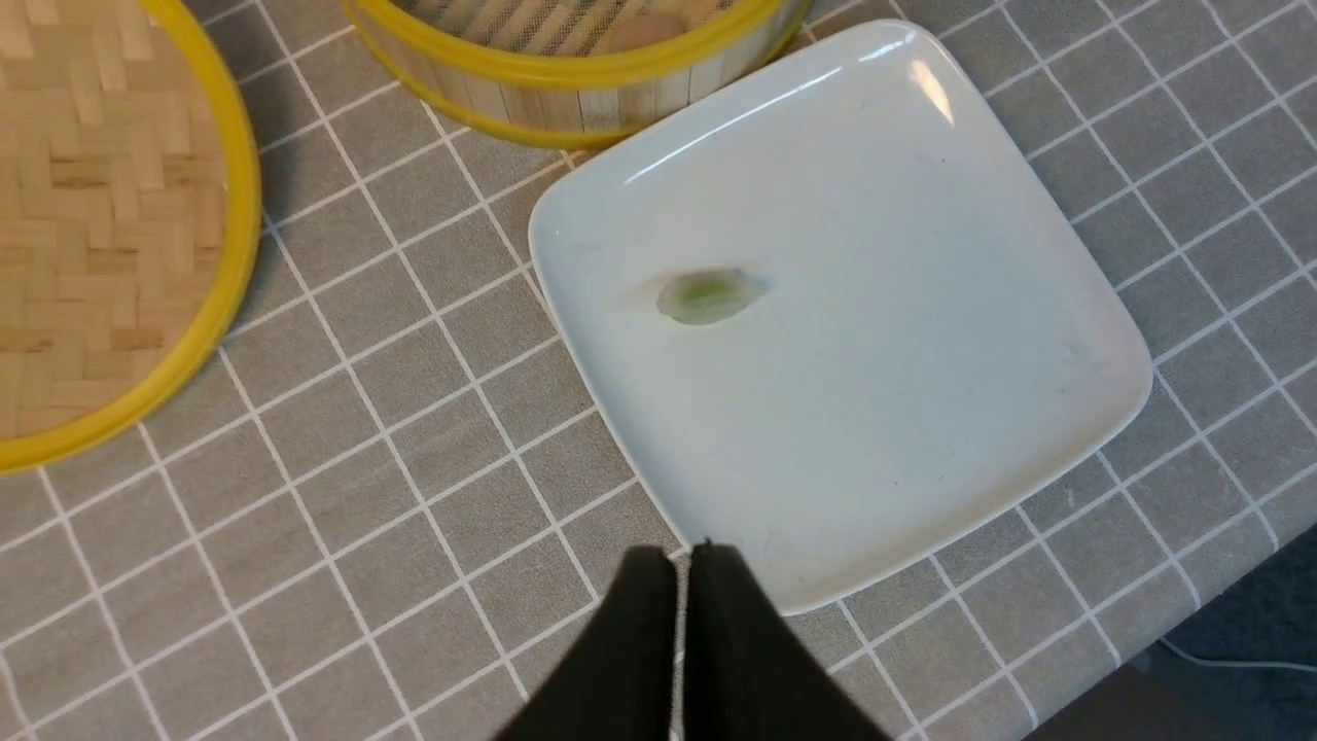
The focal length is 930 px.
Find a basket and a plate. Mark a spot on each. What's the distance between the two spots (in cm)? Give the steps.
Basket: pixel (537, 85), depth: about 40.8 cm
Plate: pixel (839, 423), depth: about 43.7 cm
Gap in the image plane: about 20.3 cm
Depth gap = 43.7 - 40.8 = 2.9 cm
Straight-line distance = sqrt(gap in the image plane^2 + depth gap^2) = sqrt(20.3^2 + 2.9^2) = 20.5 cm
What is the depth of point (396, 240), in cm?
45.5
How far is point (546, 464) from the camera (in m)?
0.43
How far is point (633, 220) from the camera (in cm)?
45.1
